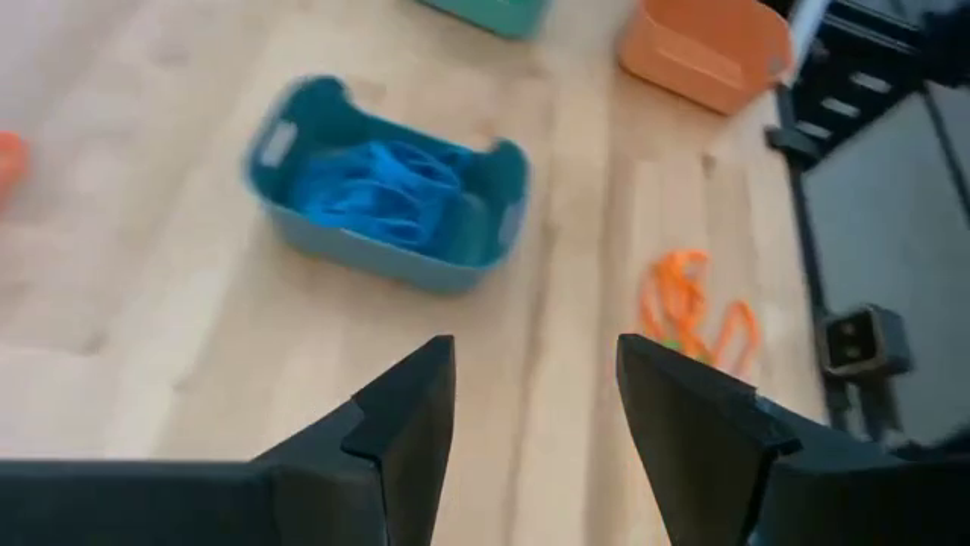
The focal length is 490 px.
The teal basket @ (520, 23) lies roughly 15.8 inches from the fingertips.
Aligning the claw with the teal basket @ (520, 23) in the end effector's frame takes 0.6 inches to the right and 4.7 inches up.
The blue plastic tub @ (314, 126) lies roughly 10.7 inches from the fingertips.
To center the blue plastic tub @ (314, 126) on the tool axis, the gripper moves 4.9 inches to the left and 1.5 inches up.
